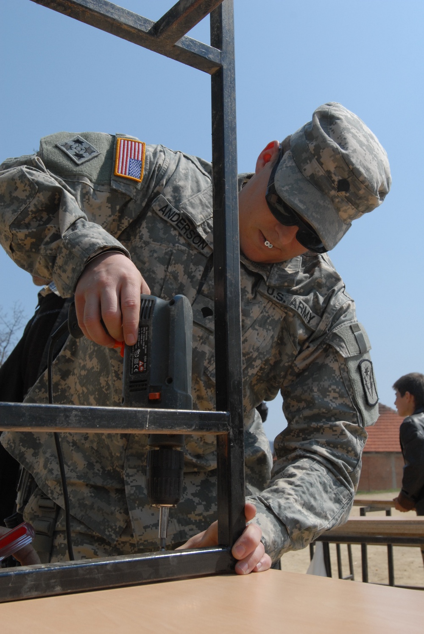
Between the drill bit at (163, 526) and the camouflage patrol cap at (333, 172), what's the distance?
Straight line: 0.56m.
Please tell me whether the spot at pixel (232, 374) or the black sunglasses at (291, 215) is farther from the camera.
I'd go with the black sunglasses at (291, 215).
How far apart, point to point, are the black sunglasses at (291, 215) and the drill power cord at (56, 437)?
Estimated: 0.45m.
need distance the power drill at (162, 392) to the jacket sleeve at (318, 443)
Somewhere around 0.35m.
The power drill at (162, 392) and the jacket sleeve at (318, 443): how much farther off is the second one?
I'd say 0.28m.
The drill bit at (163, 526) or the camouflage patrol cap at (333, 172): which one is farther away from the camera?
It would be the camouflage patrol cap.
